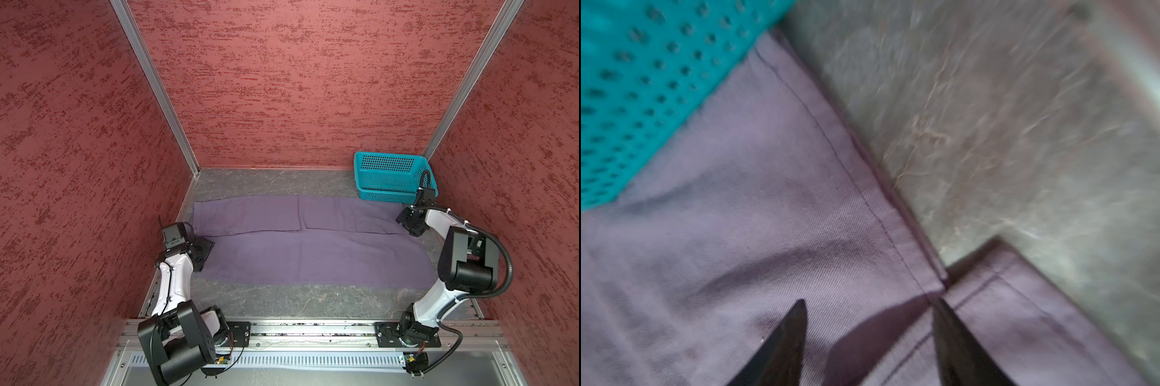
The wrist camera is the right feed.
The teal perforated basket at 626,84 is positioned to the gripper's left.
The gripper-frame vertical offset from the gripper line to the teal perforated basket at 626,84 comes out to 0.083 metres up.
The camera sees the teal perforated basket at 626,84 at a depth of 0.096 metres.
